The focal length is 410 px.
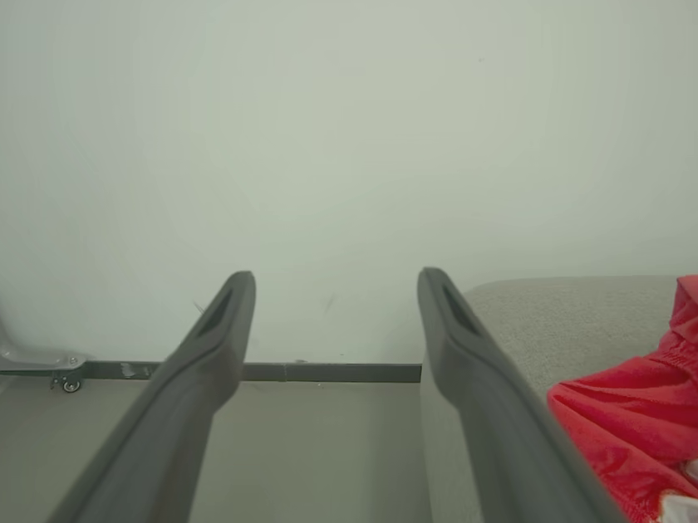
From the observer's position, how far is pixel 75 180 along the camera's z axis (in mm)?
729

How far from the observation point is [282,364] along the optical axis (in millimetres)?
889

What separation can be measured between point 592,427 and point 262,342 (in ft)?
2.29

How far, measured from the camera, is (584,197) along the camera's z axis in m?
0.72

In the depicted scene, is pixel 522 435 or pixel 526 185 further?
pixel 526 185

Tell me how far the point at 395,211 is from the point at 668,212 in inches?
17.90

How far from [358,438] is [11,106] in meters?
0.87

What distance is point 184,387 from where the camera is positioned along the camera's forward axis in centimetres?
7.3

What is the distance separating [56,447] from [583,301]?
912mm

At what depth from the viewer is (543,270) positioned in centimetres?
78.0

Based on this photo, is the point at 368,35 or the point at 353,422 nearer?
the point at 368,35

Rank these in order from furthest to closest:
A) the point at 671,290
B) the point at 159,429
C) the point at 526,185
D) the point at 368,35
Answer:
the point at 526,185 → the point at 368,35 → the point at 671,290 → the point at 159,429

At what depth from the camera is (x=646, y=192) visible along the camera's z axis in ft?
2.35

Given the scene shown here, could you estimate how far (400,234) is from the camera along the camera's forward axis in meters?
0.76

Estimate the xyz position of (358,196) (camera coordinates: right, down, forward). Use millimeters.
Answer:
(15, -114, 730)

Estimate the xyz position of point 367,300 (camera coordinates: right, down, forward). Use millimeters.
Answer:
(35, 79, 819)

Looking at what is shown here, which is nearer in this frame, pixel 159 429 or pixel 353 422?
pixel 159 429

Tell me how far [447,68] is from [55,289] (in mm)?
876

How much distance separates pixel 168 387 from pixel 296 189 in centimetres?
67.5

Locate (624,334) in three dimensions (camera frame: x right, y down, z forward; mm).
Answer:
(257, 69, 404)

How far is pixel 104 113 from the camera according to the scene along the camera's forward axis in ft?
2.23

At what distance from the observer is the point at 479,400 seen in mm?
75

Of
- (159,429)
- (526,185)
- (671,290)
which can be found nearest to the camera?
(159,429)
